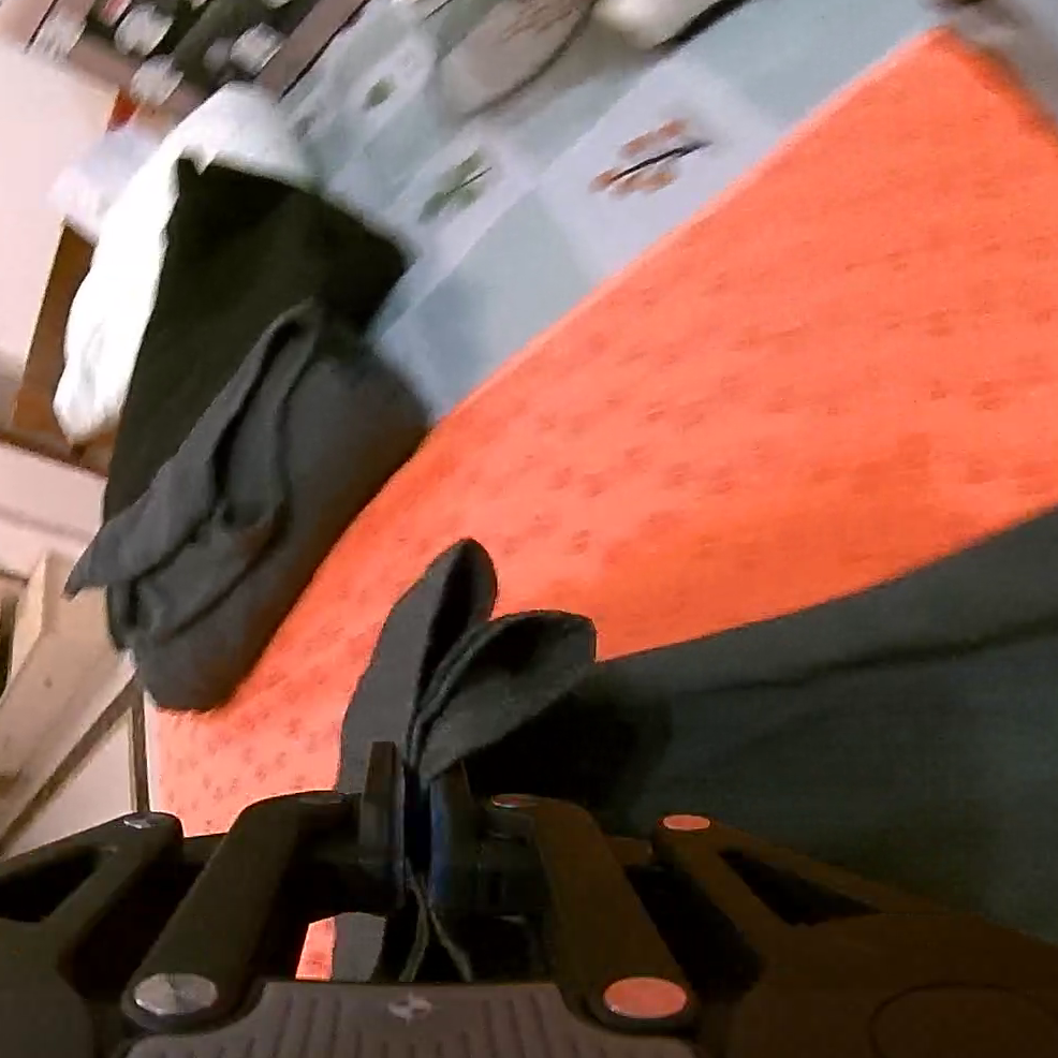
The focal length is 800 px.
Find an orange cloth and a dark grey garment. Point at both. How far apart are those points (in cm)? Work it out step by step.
Orange cloth: pixel (913, 340), depth ≈ 20.1 cm
Dark grey garment: pixel (209, 558), depth ≈ 38.2 cm
Difference in the image plane ≈ 26.0 cm
Depth difference = 38.2 - 20.1 = 18.1 cm
Straight-line distance = √(difference in the image plane² + depth difference²) = √(26.0² + 18.1²) = 31.7 cm
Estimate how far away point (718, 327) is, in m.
0.26
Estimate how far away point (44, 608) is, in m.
2.53
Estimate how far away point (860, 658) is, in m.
0.17
